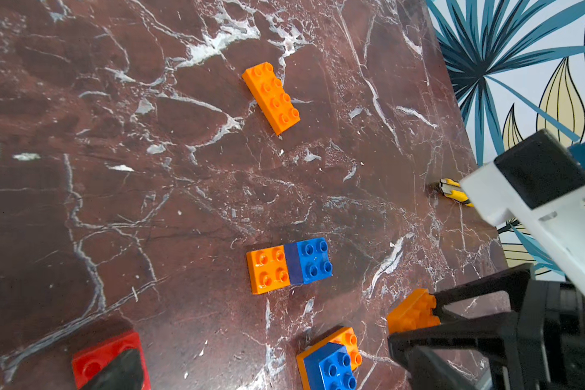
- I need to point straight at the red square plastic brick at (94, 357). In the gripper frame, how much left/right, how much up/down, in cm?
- Left: 9.4 cm / down: 4.5 cm.
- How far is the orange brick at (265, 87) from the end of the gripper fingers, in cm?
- 23.1 cm.
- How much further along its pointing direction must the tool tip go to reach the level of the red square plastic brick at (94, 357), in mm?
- 33 mm.
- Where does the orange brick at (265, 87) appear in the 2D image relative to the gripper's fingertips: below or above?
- Above.
